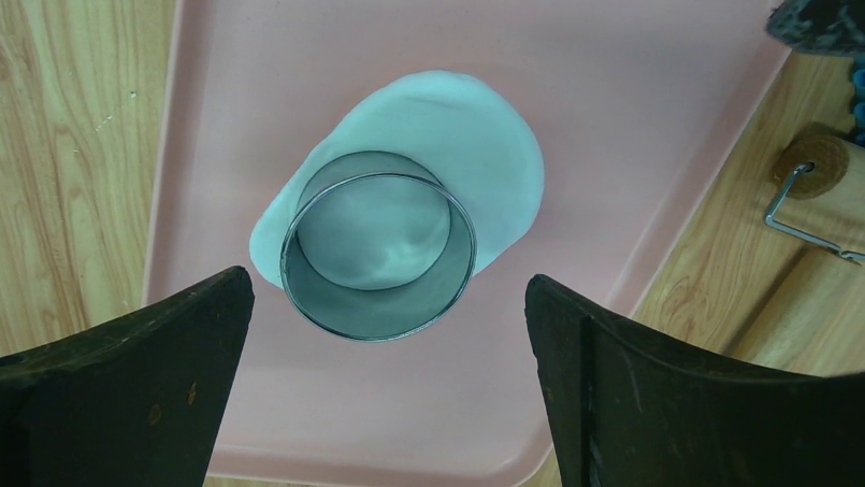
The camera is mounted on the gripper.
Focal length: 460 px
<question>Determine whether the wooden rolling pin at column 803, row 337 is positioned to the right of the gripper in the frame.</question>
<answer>yep</answer>
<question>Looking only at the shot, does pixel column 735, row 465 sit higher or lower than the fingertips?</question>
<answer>lower</answer>
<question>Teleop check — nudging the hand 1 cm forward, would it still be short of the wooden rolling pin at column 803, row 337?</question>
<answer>yep</answer>
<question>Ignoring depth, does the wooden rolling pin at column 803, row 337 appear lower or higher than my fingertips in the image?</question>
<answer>lower</answer>
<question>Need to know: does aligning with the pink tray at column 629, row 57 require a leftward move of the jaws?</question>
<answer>nope</answer>
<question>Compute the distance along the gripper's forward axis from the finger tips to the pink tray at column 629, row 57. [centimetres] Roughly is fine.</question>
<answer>9 cm</answer>
